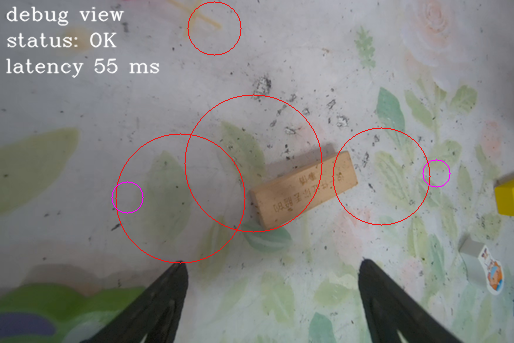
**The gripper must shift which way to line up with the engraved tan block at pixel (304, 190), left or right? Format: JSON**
{"value": "right"}

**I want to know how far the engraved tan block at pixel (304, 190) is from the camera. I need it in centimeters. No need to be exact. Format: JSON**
{"value_cm": 13}

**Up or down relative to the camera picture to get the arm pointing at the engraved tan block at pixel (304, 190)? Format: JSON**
{"value": "up"}

